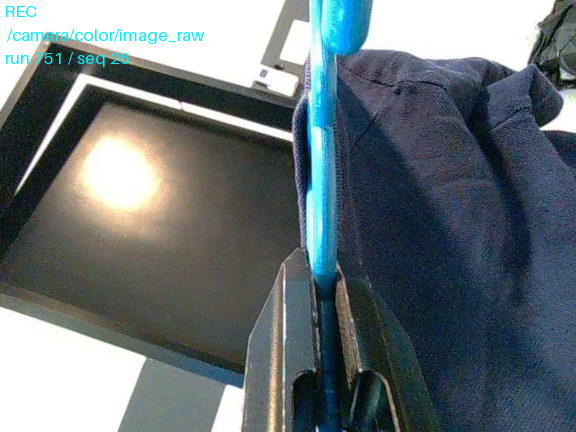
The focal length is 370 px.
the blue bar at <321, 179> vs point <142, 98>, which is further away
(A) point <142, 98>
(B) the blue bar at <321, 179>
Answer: (A)
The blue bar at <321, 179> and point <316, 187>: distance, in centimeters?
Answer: 0.2 cm.
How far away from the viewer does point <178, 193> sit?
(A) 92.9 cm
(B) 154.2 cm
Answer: (A)
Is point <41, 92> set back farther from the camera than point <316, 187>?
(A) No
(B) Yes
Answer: (B)
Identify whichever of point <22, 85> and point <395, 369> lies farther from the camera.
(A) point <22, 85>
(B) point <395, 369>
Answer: (A)
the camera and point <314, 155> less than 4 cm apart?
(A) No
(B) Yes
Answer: (A)
